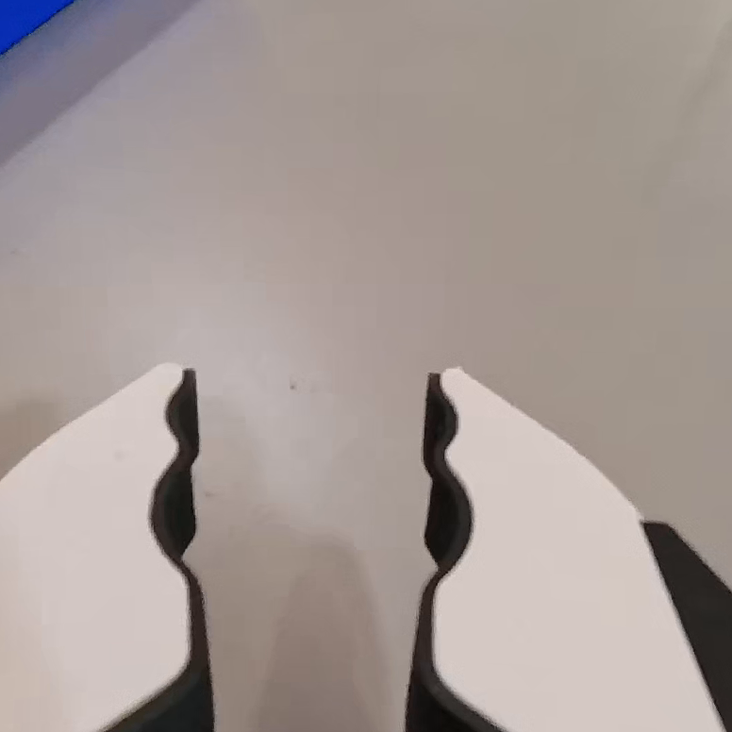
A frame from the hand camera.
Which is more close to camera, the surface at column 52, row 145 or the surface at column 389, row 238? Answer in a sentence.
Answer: Of the surface at column 389, row 238 and the surface at column 52, row 145, the one nearer the lens is the surface at column 389, row 238.
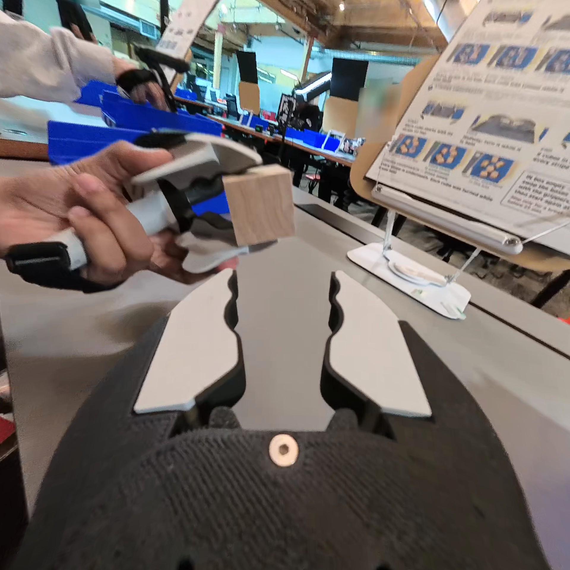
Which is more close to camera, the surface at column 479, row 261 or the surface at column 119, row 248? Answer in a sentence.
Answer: Of the surface at column 119, row 248 and the surface at column 479, row 261, the one nearer the lens is the surface at column 119, row 248.
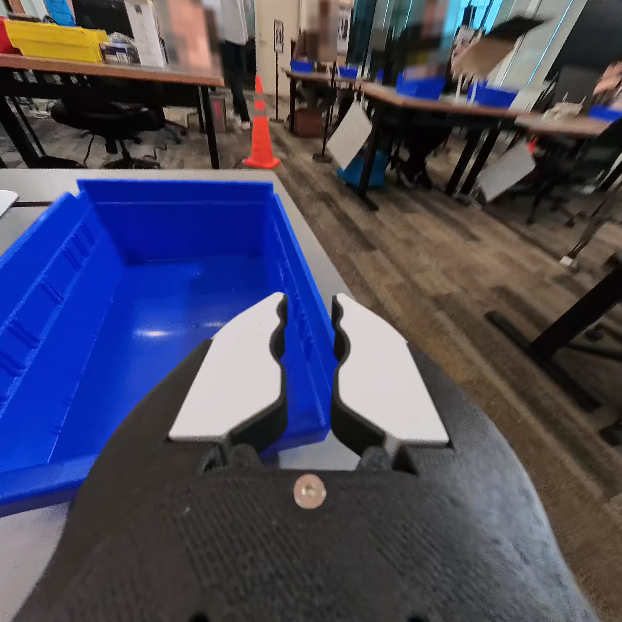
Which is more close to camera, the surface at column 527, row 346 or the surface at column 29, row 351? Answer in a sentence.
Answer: Of the surface at column 29, row 351 and the surface at column 527, row 346, the one nearer the lens is the surface at column 29, row 351.
